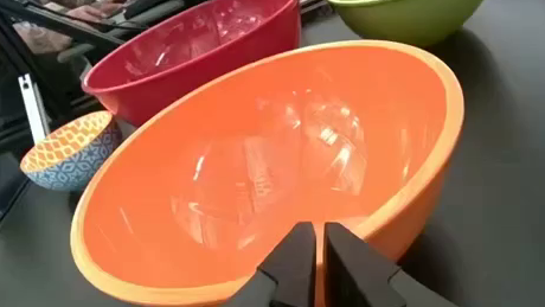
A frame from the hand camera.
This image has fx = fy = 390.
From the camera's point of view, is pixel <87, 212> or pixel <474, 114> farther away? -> pixel <474, 114>
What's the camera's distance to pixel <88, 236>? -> ~6.4 inches
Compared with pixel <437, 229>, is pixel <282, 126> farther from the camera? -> yes
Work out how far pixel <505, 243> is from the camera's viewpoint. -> ~7.6 inches
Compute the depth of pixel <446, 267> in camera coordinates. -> ~7.7 inches
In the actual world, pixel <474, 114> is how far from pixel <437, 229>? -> ~4.9 inches
